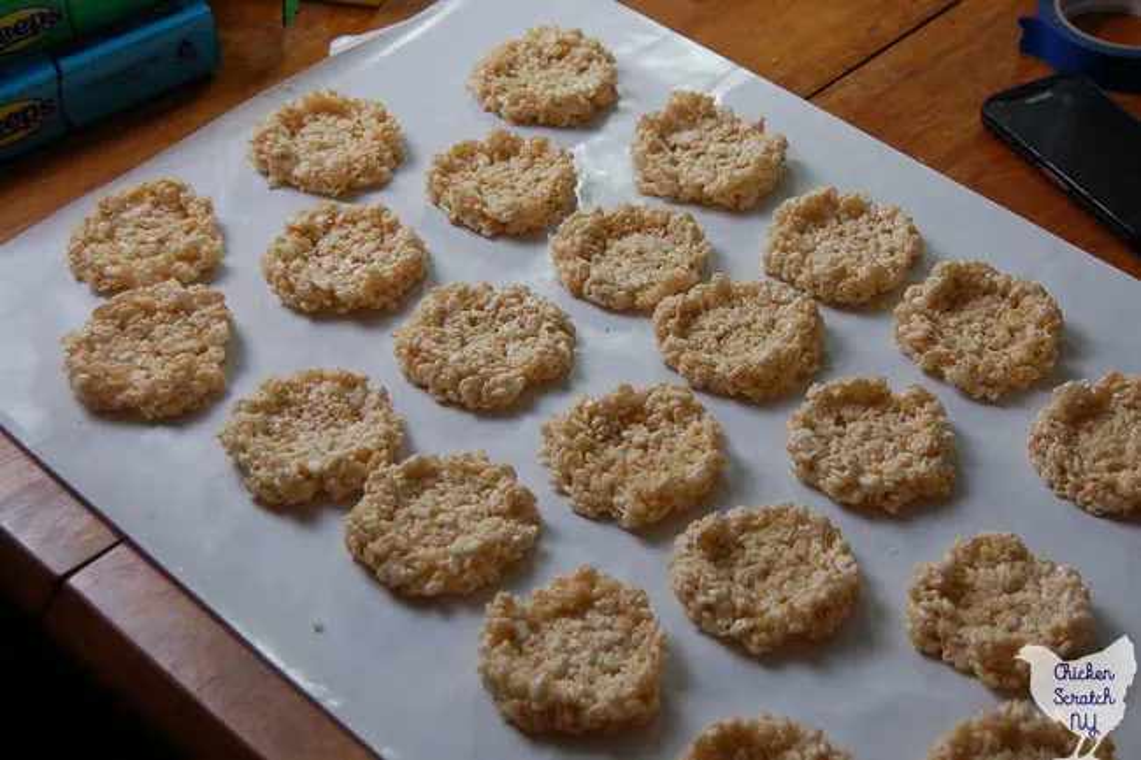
est. length of the round cereal treat at (441, 523): 9 centimetres.
the round cereal treat at (441, 523) depth (from camera): 86 centimetres.
